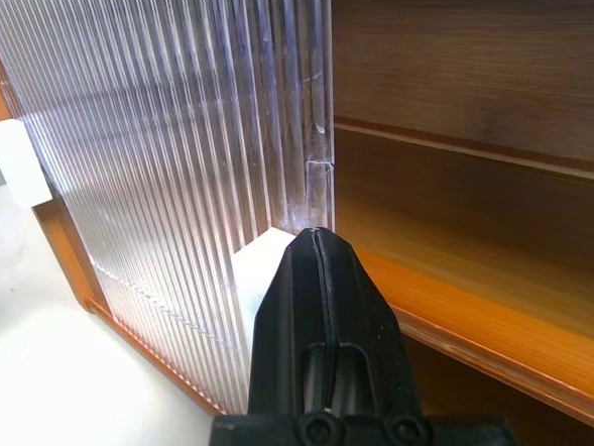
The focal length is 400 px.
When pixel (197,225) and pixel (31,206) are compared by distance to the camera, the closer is pixel (197,225).
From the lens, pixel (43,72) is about 19.2 cm away.
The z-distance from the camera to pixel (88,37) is 15.8 cm.
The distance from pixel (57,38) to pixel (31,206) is 12.6 cm.
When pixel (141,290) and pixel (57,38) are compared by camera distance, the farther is pixel (141,290).
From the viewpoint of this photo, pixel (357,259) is 9.4 cm away.
